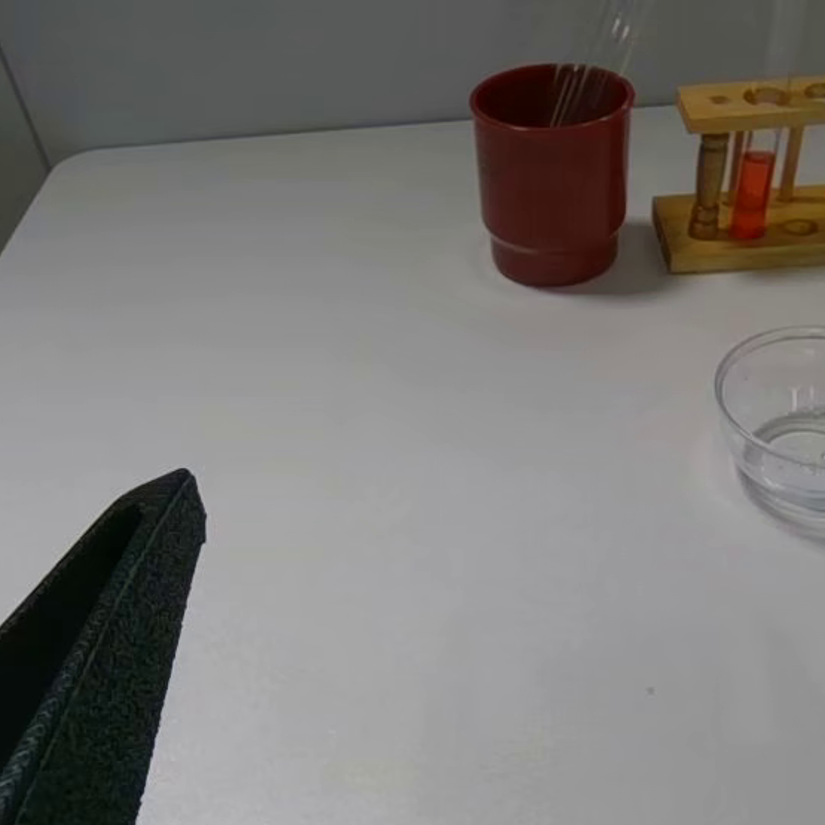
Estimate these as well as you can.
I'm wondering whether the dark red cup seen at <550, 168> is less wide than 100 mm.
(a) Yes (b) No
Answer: a
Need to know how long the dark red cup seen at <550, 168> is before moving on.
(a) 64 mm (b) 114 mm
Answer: b
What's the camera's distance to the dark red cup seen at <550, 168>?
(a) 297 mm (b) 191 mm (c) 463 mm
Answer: c
